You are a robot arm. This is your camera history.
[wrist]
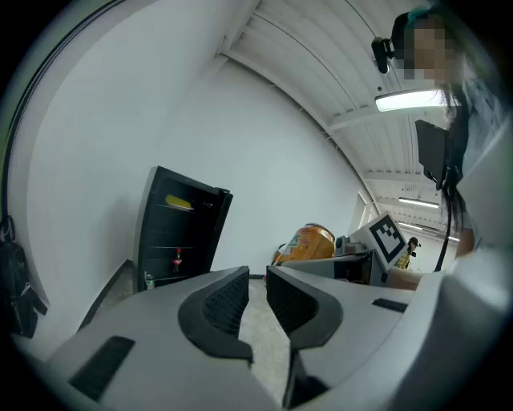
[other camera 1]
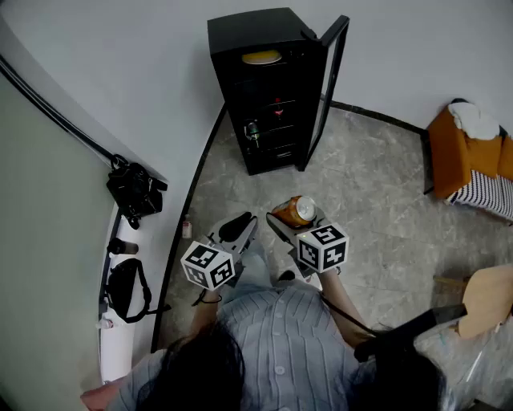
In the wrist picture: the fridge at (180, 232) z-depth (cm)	76
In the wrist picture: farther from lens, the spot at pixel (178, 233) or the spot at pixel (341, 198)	spot at pixel (341, 198)
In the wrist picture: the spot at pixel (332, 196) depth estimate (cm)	210
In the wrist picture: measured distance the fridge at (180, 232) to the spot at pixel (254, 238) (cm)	93
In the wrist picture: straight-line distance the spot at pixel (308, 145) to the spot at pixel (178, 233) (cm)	196
